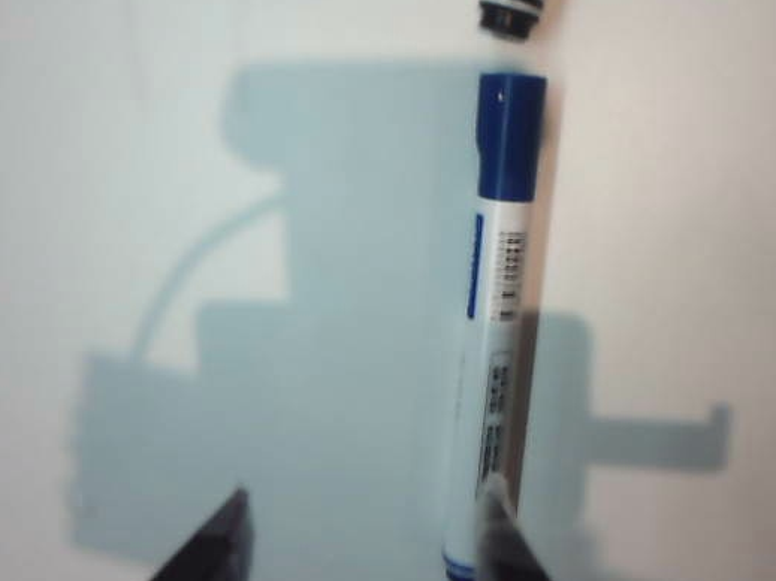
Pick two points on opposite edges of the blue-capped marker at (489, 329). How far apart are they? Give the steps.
Actual span ≈ 1.4 cm
Edges: (466, 327), (518, 333)
Span in the image = √((518 − 466)² + (333 − 327)²) = 52 px
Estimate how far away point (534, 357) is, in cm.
19.3
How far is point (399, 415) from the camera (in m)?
0.203
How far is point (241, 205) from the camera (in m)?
0.195
